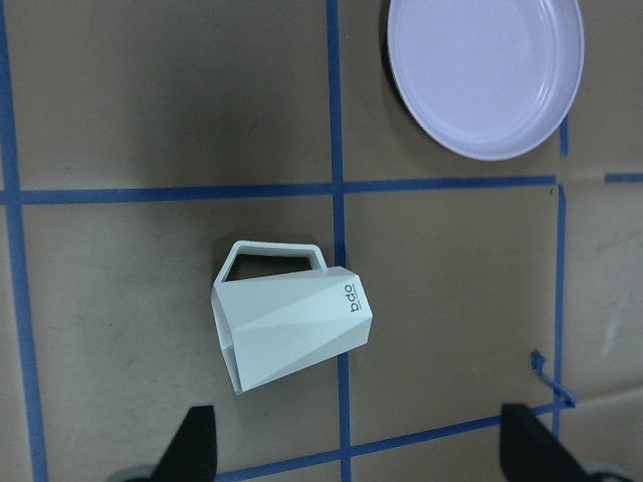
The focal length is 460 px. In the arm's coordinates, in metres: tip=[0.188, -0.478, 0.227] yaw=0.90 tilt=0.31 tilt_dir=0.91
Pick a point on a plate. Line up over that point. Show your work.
Plate: at (487, 70)
Where the gripper would land: (268, 304)
Gap right in the image ≈ 0.218 m
Gap up in the image ≈ 0.185 m
Image right, in the arm's axes = (cos(yaw), sin(yaw)) = (cos(0.90), sin(0.90)) = (0.622, 0.783)
Image up, in the arm's axes = (-sin(yaw), cos(yaw)) = (-0.783, 0.622)
Move = gap right * image right + gap up * image up = 0.218 * (0.622, 0.783) + 0.185 * (-0.783, 0.622) = (-0.009, 0.286) m
New position = tip + move = (0.188, -0.478) + (-0.009, 0.286) = (0.179, -0.192) m
Length of the move = sqrt((-0.009)^2 + 0.286^2) = 0.286 m
Lined up before moving (within 0.02 m)? 0.286 >= 0.02, so no
